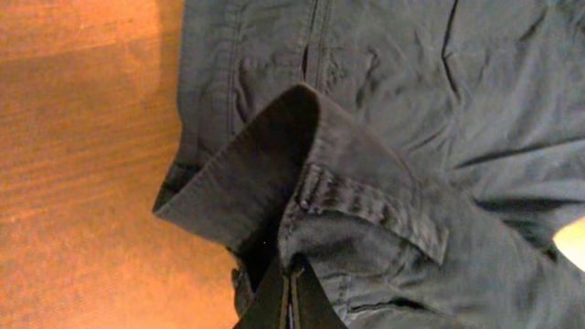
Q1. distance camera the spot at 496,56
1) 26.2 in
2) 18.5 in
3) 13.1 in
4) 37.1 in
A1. 3) 13.1 in

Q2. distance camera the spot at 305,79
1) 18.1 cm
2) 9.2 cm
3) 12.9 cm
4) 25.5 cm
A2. 4) 25.5 cm

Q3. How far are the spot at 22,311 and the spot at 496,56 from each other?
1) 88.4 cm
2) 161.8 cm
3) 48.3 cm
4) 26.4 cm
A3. 3) 48.3 cm

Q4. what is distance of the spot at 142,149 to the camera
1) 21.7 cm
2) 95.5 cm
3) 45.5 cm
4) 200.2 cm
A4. 1) 21.7 cm

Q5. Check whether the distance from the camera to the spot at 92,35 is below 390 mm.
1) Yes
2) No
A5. 1) Yes

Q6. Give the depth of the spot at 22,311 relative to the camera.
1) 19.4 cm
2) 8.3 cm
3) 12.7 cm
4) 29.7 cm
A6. 1) 19.4 cm

